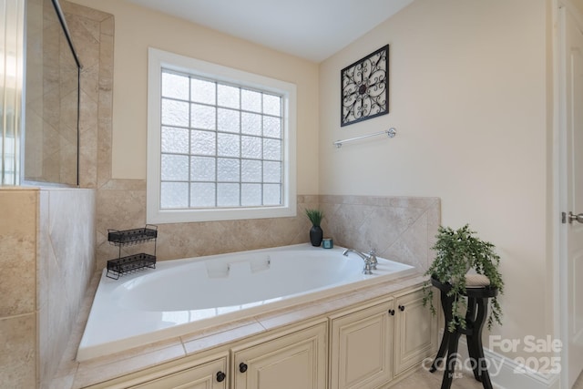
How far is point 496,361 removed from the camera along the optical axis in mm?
1476

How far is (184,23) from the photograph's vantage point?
209 centimetres

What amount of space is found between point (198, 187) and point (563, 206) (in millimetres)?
2477

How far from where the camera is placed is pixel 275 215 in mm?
2525

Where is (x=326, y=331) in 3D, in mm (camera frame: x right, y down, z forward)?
(173, 675, 1251)

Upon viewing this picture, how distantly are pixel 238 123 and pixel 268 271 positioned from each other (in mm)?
1415

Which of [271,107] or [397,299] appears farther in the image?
[271,107]

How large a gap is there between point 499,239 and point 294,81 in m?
2.21

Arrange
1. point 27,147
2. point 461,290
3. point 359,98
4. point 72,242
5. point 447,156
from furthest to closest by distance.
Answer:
point 359,98 > point 447,156 > point 461,290 > point 72,242 > point 27,147

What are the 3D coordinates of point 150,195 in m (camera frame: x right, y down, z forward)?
(-1.09, 0.01, 1.96)

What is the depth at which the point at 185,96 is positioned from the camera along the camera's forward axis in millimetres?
2213

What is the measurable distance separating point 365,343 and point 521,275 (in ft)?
3.07

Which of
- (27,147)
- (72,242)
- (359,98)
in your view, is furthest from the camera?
(359,98)

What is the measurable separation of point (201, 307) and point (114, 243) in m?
0.78

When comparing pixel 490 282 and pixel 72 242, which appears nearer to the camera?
pixel 72 242

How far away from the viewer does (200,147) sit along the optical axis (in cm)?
228

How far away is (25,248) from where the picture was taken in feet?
2.14

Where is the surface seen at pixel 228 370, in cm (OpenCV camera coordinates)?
(-25, 69, 99)

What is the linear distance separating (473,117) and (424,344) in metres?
1.50

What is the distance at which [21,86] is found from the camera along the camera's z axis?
2.38ft

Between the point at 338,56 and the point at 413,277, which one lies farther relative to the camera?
the point at 338,56

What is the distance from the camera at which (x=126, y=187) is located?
1.88 metres

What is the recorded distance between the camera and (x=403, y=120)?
198cm
